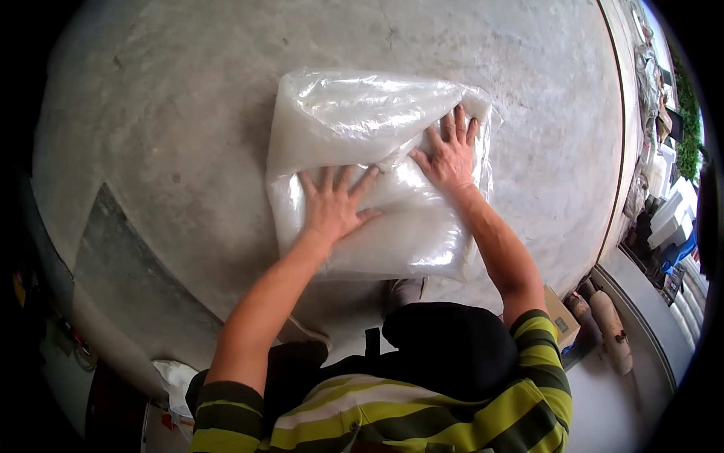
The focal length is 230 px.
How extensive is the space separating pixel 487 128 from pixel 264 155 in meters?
0.456

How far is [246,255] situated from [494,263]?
52.4 centimetres

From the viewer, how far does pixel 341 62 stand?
12.80 inches

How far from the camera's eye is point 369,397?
0.703ft

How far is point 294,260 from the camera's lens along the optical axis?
37.2 cm

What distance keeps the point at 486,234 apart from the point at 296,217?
35.5 centimetres

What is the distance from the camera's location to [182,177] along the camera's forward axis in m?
0.375

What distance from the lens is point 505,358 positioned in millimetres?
212

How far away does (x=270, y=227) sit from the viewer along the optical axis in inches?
18.31

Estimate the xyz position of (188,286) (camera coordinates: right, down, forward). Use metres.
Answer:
(-0.504, 0.184, 0.506)

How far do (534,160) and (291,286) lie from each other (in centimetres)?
64.5

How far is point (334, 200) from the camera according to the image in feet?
1.372

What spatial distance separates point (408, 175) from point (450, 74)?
225 mm

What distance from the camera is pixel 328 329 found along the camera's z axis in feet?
2.261

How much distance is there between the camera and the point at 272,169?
0.370 metres

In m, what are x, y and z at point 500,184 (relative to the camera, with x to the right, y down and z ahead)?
(0.344, -0.095, 0.504)

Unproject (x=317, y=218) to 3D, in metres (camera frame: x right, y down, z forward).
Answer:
(-0.086, -0.007, 0.427)

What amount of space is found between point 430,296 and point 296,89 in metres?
0.630
